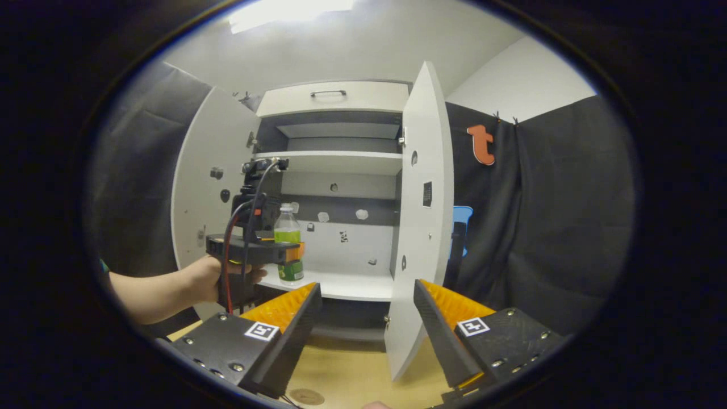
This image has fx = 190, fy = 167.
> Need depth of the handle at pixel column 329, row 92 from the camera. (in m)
0.449 metres
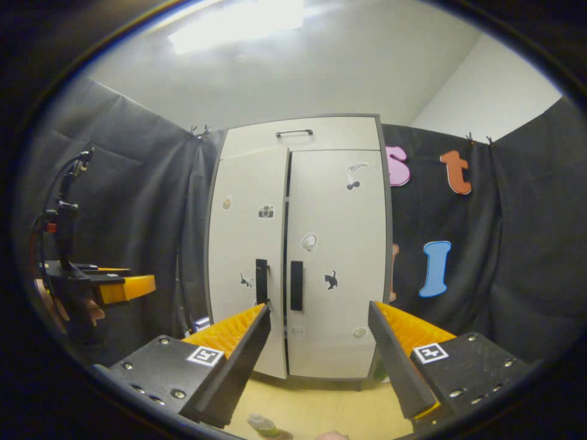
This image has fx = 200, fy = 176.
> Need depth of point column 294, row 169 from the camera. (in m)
0.503 metres
